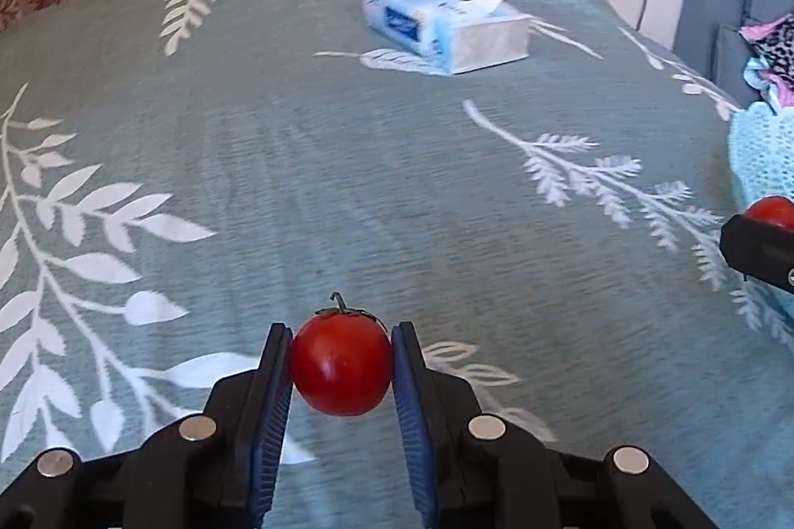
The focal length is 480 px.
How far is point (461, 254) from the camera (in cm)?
22.2
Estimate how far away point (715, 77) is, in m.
1.121
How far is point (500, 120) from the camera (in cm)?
30.5
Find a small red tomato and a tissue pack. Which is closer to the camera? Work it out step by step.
Small red tomato: pixel (339, 353), depth ≈ 10.9 cm
Tissue pack: pixel (426, 15), depth ≈ 34.3 cm
Depths: 10.9 < 34.3
Closer: small red tomato
